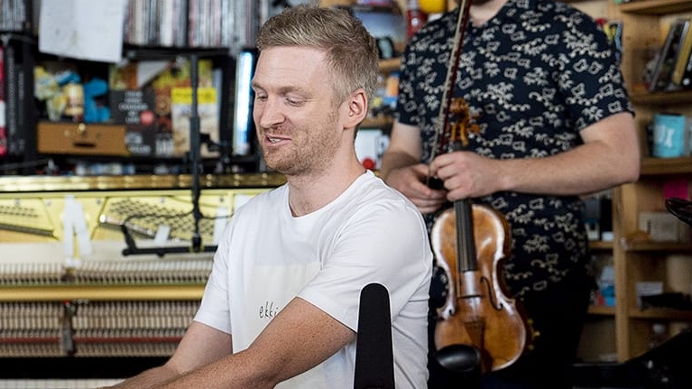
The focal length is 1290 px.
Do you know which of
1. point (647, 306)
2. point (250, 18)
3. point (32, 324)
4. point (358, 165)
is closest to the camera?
point (358, 165)

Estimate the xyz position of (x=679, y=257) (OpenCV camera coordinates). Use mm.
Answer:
(1233, 235, 4890)

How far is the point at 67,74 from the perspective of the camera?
5.38 m

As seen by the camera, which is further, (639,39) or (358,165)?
(639,39)

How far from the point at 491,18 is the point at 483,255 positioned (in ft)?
2.08

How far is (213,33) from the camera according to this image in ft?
18.6

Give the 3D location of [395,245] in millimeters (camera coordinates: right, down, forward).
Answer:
(79, 83, 2092)

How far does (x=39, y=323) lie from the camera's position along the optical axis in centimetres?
373

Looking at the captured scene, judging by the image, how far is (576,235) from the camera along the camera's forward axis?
2.97 metres

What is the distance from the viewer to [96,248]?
3.83 metres

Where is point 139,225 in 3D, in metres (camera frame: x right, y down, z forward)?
(-0.62, 0.09, 3.84)

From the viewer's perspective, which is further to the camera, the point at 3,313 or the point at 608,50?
the point at 3,313

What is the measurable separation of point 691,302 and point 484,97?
187cm

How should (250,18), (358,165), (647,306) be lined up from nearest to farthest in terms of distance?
(358,165) < (647,306) < (250,18)

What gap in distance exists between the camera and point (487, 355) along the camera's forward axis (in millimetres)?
2719

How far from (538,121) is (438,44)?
31cm

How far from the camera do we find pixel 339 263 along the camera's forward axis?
6.66 ft

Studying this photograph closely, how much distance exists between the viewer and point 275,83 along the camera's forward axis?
7.18 ft

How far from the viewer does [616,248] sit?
4.81 metres

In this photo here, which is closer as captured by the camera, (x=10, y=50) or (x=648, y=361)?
(x=648, y=361)

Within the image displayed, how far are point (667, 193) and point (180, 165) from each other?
2.04 meters

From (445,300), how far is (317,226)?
0.66 m

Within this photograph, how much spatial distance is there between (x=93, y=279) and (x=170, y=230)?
27 cm
